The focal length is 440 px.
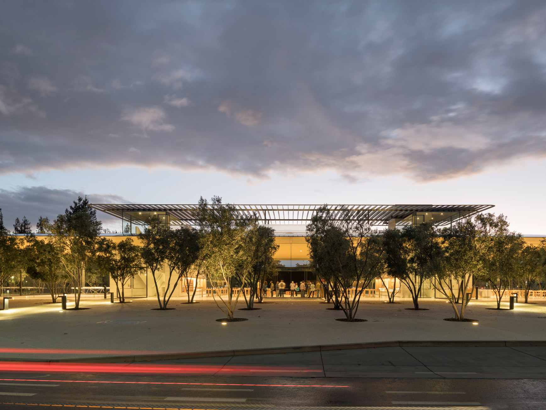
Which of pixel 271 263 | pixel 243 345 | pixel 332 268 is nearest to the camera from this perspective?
pixel 243 345

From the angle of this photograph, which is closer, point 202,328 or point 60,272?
point 202,328

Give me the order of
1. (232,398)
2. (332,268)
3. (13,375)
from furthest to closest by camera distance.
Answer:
(332,268) → (13,375) → (232,398)

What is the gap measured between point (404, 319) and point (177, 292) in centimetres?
2773

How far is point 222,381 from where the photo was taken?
8892 mm

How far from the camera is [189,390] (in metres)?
8.10

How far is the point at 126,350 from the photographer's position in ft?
39.6

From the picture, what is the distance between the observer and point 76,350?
12123 mm

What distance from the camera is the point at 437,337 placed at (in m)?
14.6

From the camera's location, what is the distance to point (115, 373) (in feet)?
32.3

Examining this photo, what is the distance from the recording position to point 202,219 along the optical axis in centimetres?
2064

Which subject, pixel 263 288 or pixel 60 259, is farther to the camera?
pixel 263 288

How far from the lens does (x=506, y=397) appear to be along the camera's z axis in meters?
7.50

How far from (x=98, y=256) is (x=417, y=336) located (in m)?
21.9

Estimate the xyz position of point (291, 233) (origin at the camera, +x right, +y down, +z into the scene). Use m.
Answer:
(1.89, 2.93, 45.43)

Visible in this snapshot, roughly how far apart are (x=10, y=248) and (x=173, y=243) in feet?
31.5

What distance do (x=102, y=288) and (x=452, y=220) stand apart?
36535mm

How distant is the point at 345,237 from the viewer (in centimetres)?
2142

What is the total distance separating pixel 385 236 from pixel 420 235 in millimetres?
3481

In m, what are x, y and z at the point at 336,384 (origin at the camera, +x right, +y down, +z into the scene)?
(1.25, 3.50, 8.59)

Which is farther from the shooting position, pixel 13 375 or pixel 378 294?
pixel 378 294

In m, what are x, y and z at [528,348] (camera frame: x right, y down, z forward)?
(7.63, 4.28, 12.92)

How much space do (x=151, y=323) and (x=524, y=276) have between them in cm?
2929
